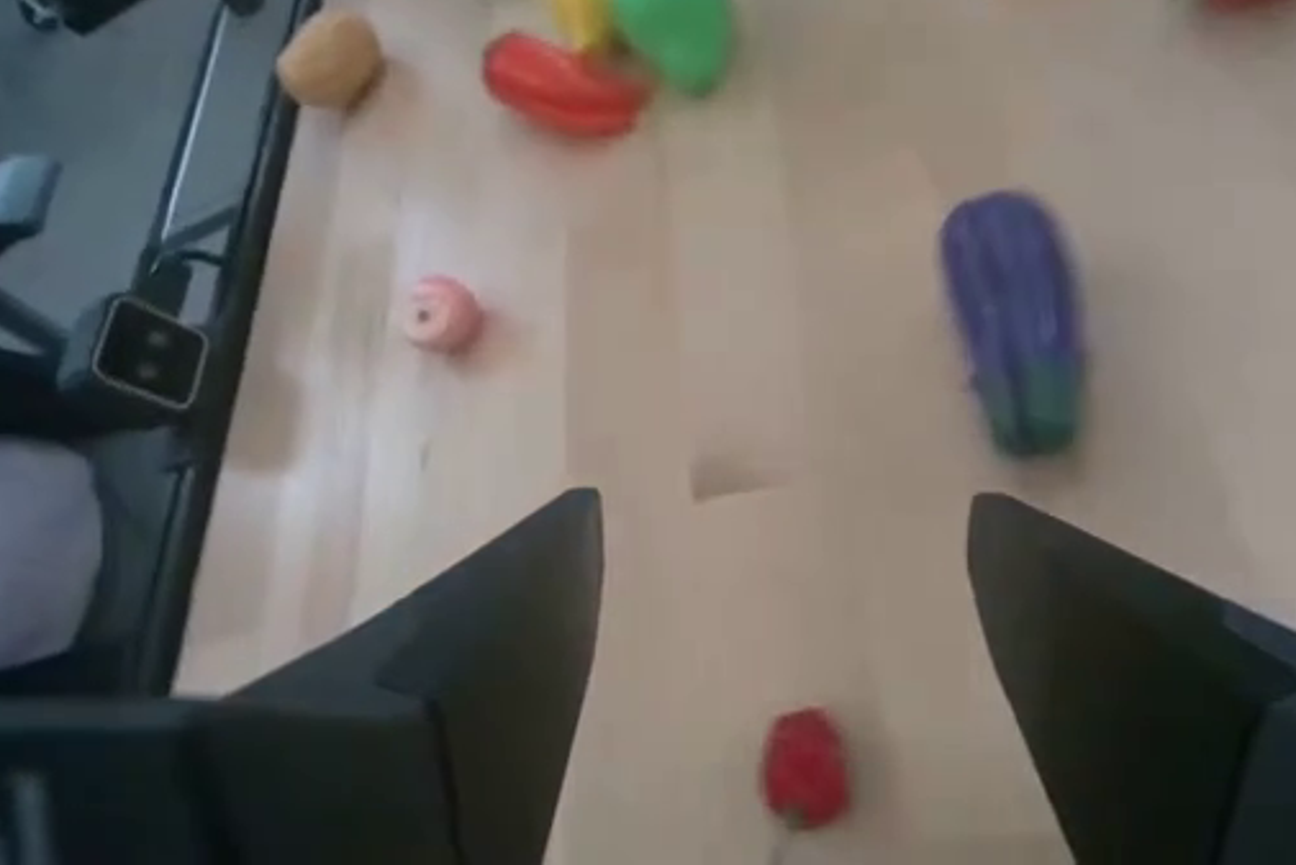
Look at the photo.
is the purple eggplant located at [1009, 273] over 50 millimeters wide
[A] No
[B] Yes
[A]
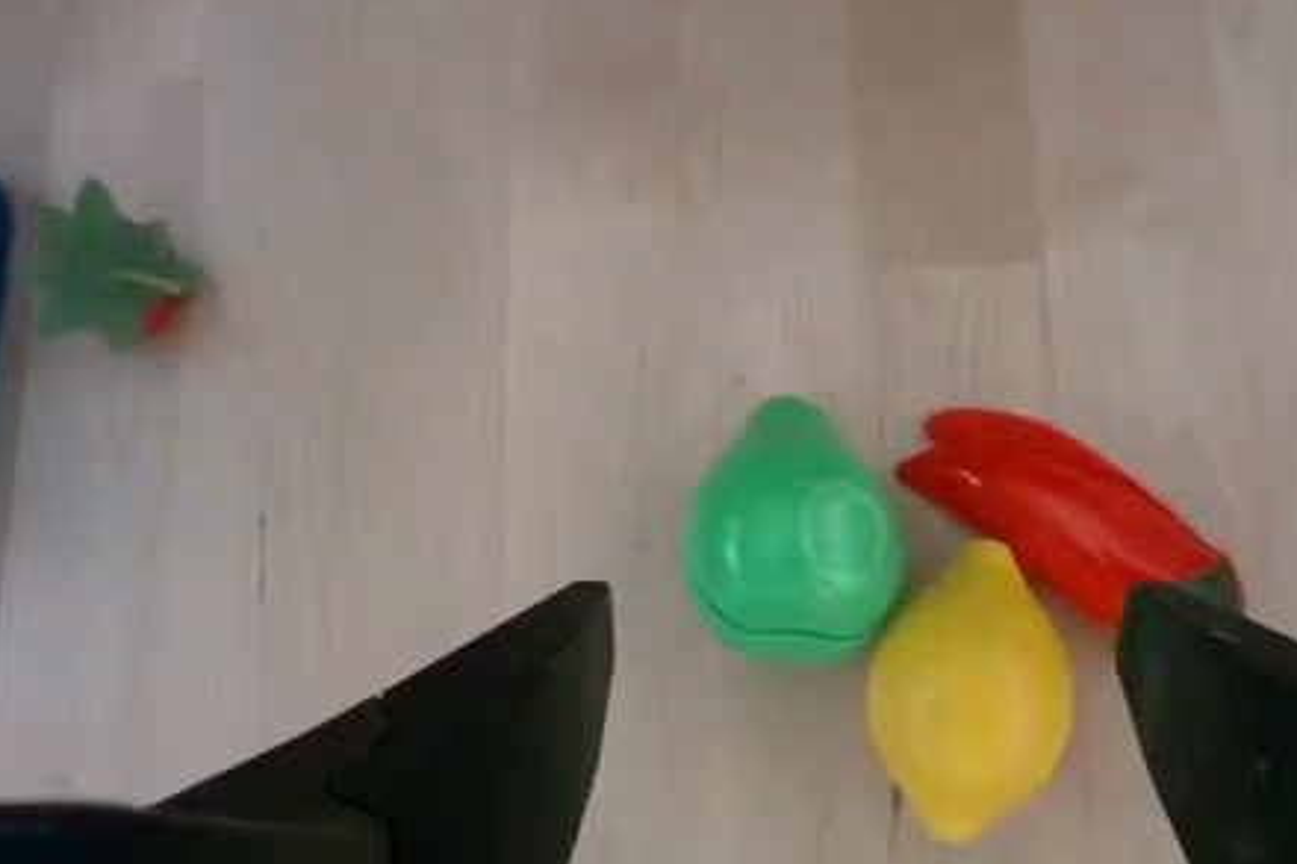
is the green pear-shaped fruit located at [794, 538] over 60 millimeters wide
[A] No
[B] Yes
[A]
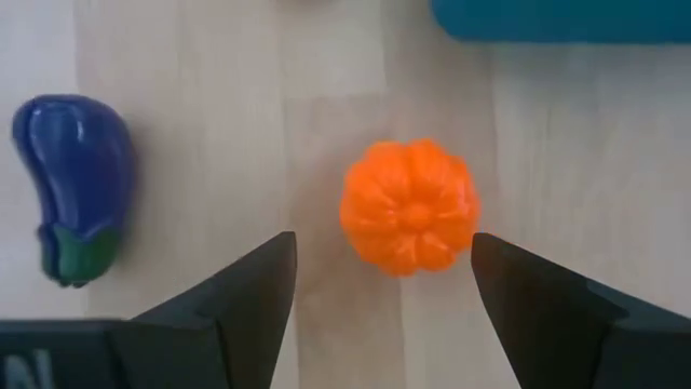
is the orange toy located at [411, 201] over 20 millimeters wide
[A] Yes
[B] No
[A]
